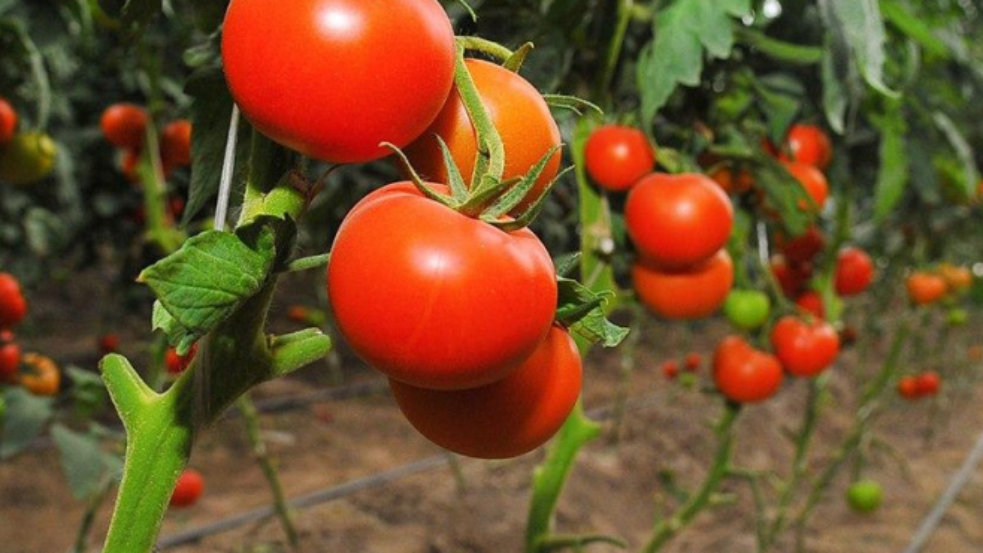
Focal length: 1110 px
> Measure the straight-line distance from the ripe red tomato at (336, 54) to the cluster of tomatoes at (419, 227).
59 mm
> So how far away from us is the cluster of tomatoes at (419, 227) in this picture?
346 mm
